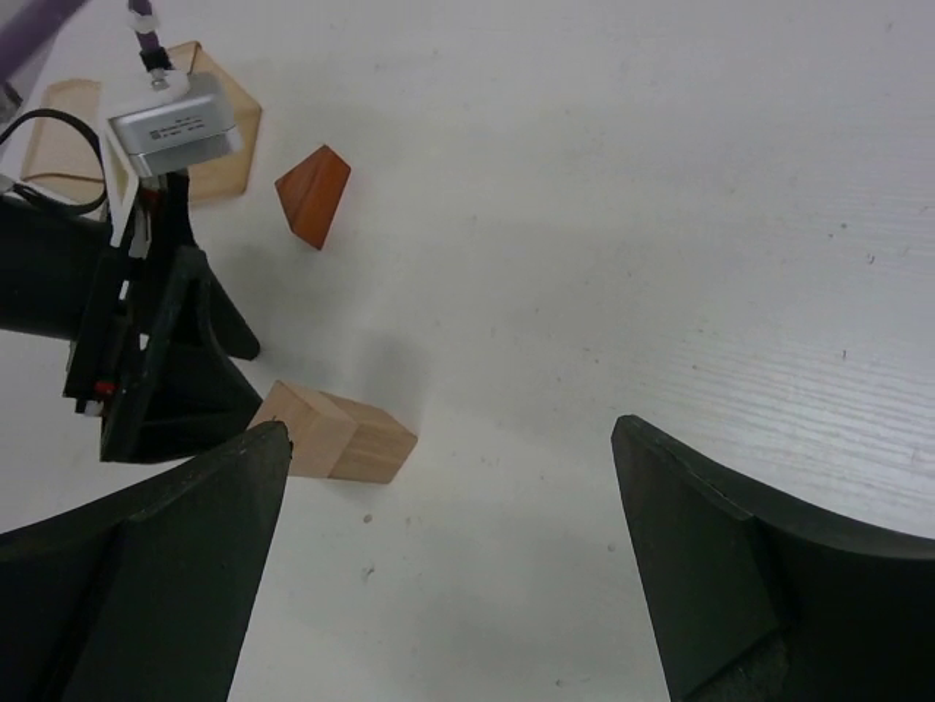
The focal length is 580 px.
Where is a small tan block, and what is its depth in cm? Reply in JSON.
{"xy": [345, 439], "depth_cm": 25.6}
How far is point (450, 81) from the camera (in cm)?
36.5
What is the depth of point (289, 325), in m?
0.366
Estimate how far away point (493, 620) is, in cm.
27.3
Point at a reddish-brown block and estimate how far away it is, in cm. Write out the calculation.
Pixel: (310, 190)
Opposite edges: (292, 231), (325, 145)
Apparent span = √((325 - 292)² + (231 - 145)²) = 92 px
Actual span ≈ 5.7 cm
Distance from the camera = focal length × actual span / apparent span = 580 × 5.7 / 92 = 35.9 cm
